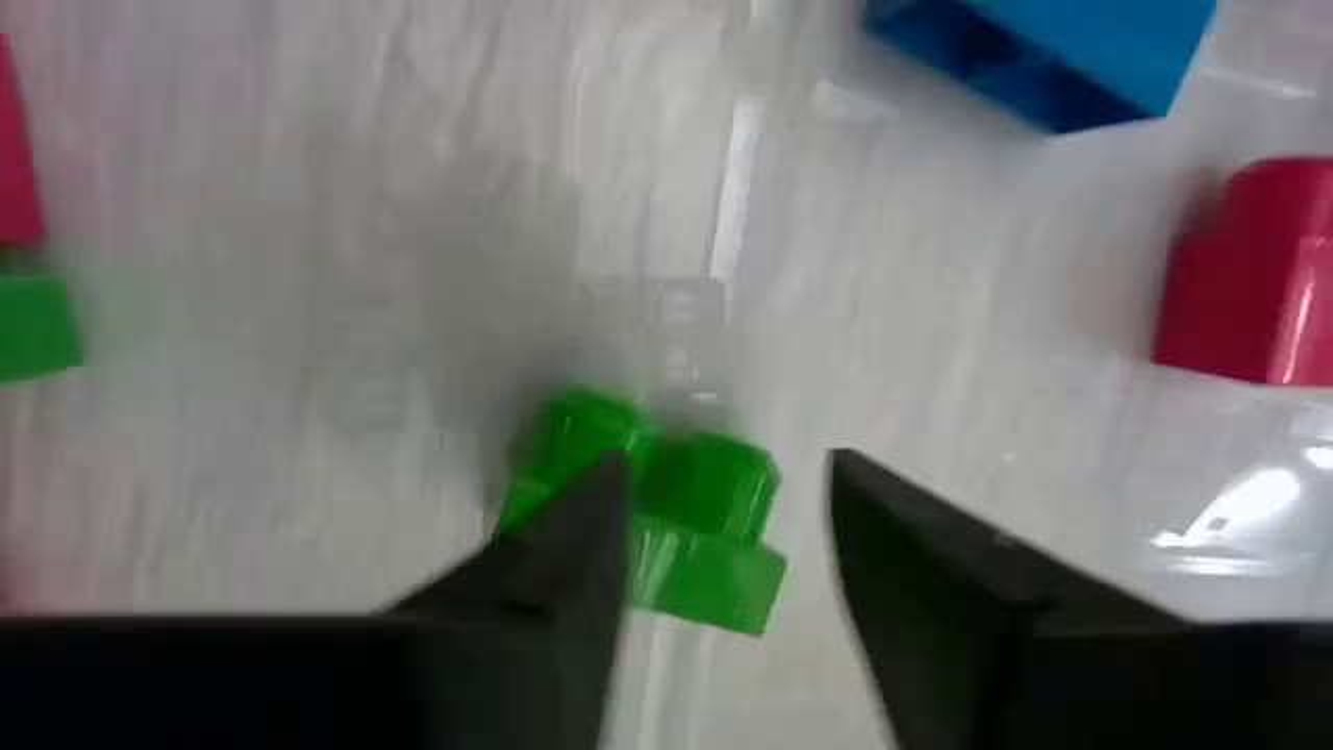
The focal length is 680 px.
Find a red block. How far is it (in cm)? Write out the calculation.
Pixel: (1246, 305)
Opposite edges: (1243, 171), (1243, 380)
Span in pixels = 380 - 171 = 209 px
Real span ~ 5.5 cm
Distance = focal length * real span / span in pixels = 680 * 5.5 / 209 = 17.9 cm
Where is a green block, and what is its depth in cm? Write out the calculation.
Pixel: (38, 332)
Opposite edges: (41, 273), (41, 373)
Span in pixels = 373 - 273 = 100 px
Real span ~ 1.8 cm
Distance = focal length * real span / span in pixels = 680 * 1.8 / 100 = 12.2 cm
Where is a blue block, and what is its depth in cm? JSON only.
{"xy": [1079, 61], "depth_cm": 13.8}
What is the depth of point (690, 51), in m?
0.15
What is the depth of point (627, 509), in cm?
9.5
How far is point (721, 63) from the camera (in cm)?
15.3
